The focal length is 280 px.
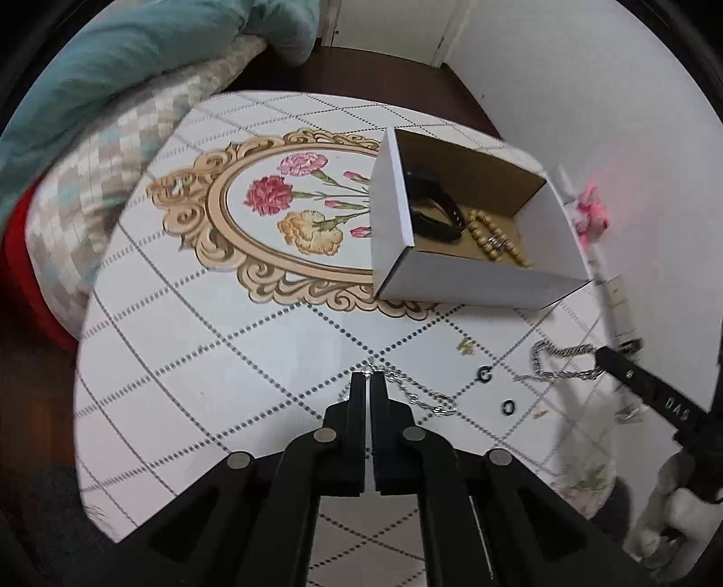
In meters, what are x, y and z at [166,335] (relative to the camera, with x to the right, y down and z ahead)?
(-0.141, 0.020, 0.160)

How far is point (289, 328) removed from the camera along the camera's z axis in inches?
7.23

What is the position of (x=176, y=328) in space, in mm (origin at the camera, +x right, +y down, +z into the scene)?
(-133, 15, 164)

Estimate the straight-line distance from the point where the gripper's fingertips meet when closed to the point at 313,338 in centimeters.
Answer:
6.6

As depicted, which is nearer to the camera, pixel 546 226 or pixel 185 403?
pixel 185 403

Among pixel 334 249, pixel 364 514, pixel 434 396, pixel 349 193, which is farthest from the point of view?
pixel 349 193

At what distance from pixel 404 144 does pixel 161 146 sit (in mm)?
299

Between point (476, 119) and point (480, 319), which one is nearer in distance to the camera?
point (480, 319)

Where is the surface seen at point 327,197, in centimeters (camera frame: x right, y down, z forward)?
(-3.2, -9.6, 23.0)

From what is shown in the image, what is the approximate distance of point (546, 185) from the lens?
0.721ft

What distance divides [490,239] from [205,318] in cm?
25.8

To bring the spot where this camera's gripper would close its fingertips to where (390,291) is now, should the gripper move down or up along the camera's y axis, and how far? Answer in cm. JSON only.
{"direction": "up", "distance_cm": 4.6}

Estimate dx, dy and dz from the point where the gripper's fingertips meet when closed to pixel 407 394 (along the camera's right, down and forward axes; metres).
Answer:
(0.031, 0.026, 0.055)

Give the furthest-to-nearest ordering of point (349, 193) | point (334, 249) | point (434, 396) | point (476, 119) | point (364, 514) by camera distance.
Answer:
point (476, 119), point (349, 193), point (334, 249), point (434, 396), point (364, 514)

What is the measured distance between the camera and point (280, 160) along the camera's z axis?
0.776ft

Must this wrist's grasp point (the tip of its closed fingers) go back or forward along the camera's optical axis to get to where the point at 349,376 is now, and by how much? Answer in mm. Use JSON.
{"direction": "forward", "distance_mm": 51}

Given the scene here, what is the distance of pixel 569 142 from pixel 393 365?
3.563 ft

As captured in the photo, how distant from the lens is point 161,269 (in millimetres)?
175

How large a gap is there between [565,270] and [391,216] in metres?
0.175

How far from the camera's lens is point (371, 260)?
21.7 centimetres

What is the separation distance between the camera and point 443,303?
0.708ft

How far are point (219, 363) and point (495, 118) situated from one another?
1.594 meters

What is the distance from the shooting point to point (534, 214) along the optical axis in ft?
0.799

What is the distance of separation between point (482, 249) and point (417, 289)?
0.348 ft

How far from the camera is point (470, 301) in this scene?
0.703 feet

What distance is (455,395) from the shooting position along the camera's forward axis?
19.2 cm

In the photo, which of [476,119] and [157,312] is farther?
[476,119]
